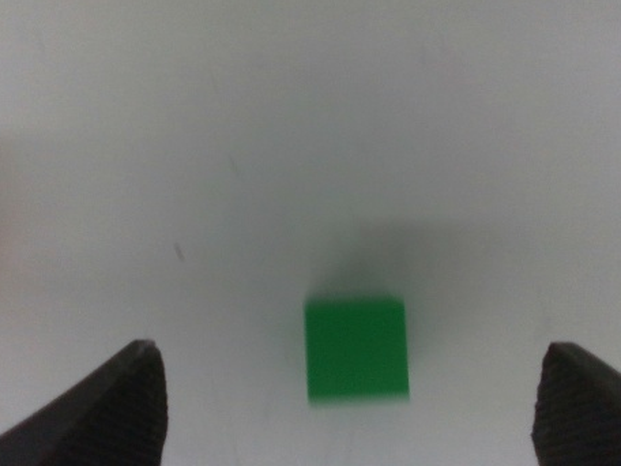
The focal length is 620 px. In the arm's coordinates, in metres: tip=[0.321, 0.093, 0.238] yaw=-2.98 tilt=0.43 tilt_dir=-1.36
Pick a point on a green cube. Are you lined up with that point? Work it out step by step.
Green cube: pixel (356, 346)
Where the gripper would land: (341, 312)
Error right in the picture ≈ 0.008 m
Error up in the picture ≈ -0.015 m
Picture right, in the arm's axes = (cos(yaw), sin(yaw)) = (cos(-2.98), sin(-2.98)) = (-0.987, -0.161)
Picture up, in the arm's axes = (-sin(yaw), cos(yaw)) = (0.161, -0.987)
Move = error right · picture right + error up · picture up = 0.008 · (-0.987, -0.161) + (-0.015) · (0.161, -0.987) = (-0.010, 0.014) m
New position = tip + move = (0.321, 0.093) + (-0.010, 0.014) = (0.311, 0.107) m
Distance to move = √((-0.010)² + 0.014²) = 0.017 m
Lined up (within 0.02 m)? 0.017 < 0.02, so yes
